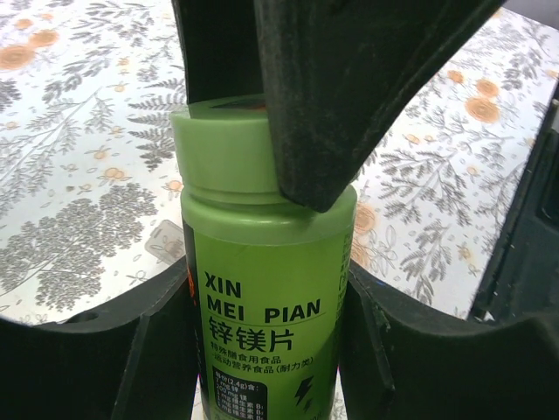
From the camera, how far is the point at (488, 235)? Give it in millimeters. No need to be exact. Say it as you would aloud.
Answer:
Three hundred fourteen millimetres.
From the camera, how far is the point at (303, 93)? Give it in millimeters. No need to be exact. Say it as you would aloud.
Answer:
Fifty-seven millimetres.
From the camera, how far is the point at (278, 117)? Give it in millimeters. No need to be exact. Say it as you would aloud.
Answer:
Sixty millimetres.
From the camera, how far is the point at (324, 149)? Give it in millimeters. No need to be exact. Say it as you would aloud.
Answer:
Sixty-three millimetres.
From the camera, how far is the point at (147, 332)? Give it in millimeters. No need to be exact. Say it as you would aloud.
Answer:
Seventy-four millimetres.
